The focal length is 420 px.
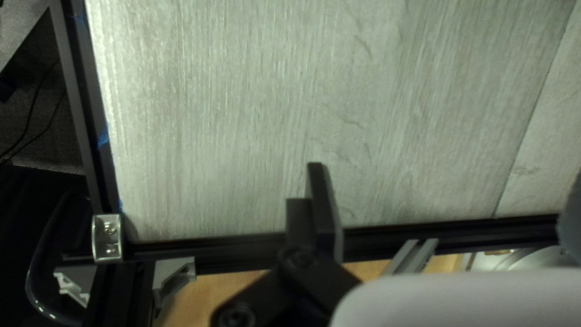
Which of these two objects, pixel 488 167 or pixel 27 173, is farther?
pixel 27 173

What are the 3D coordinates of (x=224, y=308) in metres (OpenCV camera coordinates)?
(-0.015, 0.034, 0.098)

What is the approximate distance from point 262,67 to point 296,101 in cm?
3.3

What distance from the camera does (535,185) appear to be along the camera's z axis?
361mm

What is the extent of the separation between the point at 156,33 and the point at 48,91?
1037 mm

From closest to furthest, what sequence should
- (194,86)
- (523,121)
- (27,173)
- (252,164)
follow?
(194,86) < (252,164) < (523,121) < (27,173)

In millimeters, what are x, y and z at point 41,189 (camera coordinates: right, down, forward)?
(-630, 65, 1053)

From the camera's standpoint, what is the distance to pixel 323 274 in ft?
0.337

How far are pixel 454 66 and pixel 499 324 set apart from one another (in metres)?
0.249

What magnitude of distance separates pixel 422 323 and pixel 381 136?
0.796 feet

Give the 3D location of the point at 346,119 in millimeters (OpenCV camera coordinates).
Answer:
(39, -31, 296)

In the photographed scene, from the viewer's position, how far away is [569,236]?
0.152 meters

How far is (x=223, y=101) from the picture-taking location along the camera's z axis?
27.3cm

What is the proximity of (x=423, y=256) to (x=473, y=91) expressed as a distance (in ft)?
0.431

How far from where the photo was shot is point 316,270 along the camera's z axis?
104 mm

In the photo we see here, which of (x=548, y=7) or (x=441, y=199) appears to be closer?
(x=548, y=7)

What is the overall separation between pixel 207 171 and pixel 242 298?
0.201 metres

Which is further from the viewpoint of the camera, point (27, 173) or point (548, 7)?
point (27, 173)

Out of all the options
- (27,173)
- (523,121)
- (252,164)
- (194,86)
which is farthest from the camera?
(27,173)

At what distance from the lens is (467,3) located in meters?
0.271

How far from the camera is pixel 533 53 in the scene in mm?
297

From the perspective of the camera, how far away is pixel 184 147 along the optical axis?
0.283 m

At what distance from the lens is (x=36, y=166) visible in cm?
118.0
